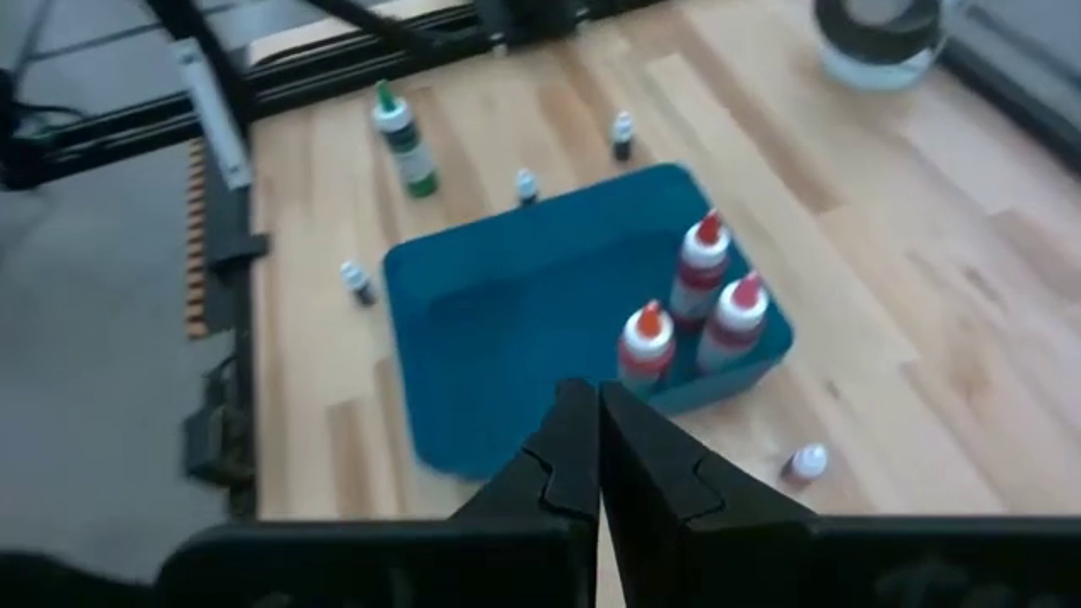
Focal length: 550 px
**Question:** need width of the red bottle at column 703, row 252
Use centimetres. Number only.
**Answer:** 2.9

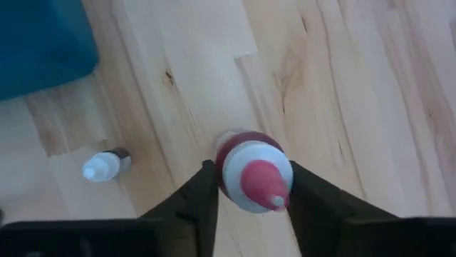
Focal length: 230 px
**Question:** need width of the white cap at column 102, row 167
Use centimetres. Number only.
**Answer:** 2.0

